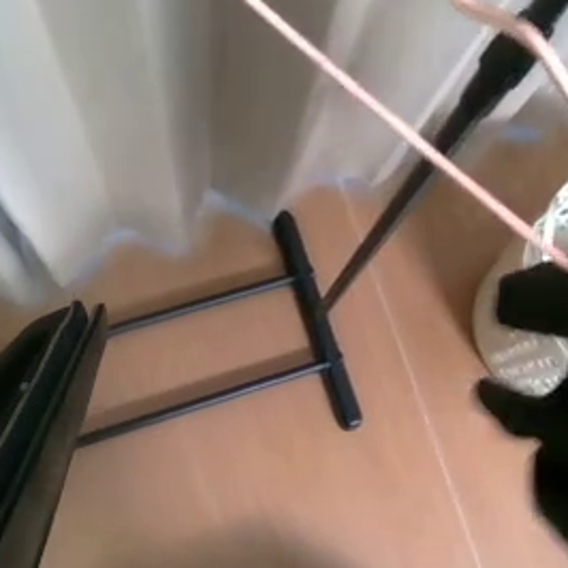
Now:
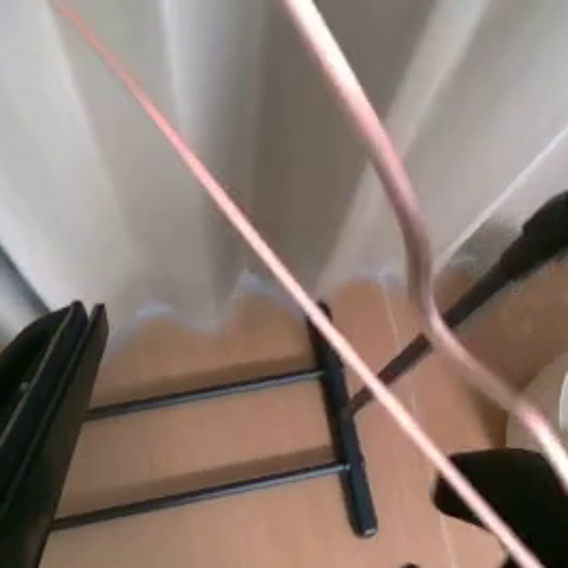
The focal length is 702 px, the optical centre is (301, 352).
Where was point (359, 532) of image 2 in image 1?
[345, 425]
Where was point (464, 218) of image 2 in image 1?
[411, 117]
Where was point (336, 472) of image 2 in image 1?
[317, 371]
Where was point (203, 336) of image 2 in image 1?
[172, 256]
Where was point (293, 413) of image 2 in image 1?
[269, 319]
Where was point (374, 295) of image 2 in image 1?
[335, 200]
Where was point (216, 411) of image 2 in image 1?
[194, 326]
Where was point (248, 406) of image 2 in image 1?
[225, 319]
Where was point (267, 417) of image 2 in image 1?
[244, 327]
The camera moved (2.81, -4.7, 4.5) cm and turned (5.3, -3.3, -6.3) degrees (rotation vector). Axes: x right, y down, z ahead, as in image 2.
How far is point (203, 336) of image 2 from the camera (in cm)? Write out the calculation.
Match in image 1: (172, 256)
Lens distortion: small
Without the rotation = (172, 256) rotated by (-5.3, 3.3, 6.3) degrees = (222, 311)
Parallax in y = 311 − 336 = -25 px
Pixels from centre = 311 − 352 = -41 px
Depth = (focal length × move down − pixels from centre × move ahead) ÷ parallax = (702 × (-4.7) − (-41) × 4.5) ÷ (-25) = (-3299.4 − (-184.5)) ÷ (-25) = -3114.9 ÷ (-25) = 124.6 cm
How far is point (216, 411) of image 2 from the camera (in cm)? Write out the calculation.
Match in image 1: (194, 326)
Lens distortion: small
Without the rotation = (194, 326) rotated by (-5.3, 3.3, 6.3) degrees = (235, 382)
Parallax in y = 382 − 411 = -29 px
Pixels from centre = 382 − 352 = 30 px
Depth = (focal length × move down − pixels from centre × move ahead) ÷ parallax = (702 × (-4.7) − 30 × 4.5) ÷ (-29) = (-3299.4 − 135) ÷ (-29) = -3434.4 ÷ (-29) = 118.4 cm
